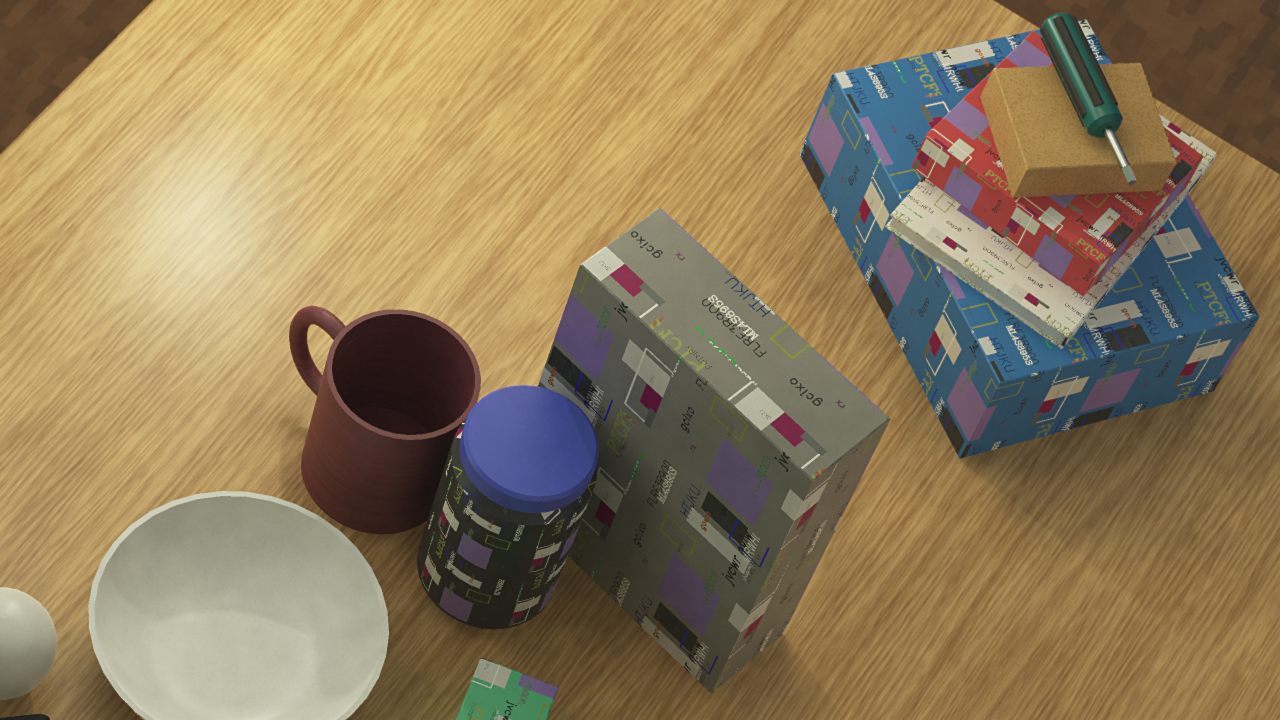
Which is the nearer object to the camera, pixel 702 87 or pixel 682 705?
pixel 682 705

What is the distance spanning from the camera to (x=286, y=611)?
1913mm

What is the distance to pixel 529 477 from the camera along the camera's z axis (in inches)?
72.36

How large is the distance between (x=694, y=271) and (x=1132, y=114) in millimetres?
339

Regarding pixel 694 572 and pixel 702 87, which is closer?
pixel 694 572

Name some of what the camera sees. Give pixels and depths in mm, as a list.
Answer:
- box [703, 446]: 1823 mm

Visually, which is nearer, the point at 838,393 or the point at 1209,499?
the point at 838,393

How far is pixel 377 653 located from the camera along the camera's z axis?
1875 mm

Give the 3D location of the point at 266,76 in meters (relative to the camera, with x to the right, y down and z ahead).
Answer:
(-0.216, -0.164, 2.114)

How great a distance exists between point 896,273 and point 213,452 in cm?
40.8

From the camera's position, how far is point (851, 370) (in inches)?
82.13

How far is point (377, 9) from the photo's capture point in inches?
85.02

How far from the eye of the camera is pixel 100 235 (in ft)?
6.647

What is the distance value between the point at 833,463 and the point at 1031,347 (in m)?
0.278

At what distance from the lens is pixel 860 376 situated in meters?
2.085

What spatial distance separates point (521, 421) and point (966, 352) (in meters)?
0.301

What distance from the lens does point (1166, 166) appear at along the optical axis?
2.027 meters

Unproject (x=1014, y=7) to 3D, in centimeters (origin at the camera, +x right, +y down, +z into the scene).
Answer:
(34.3, -32.2, 333.6)
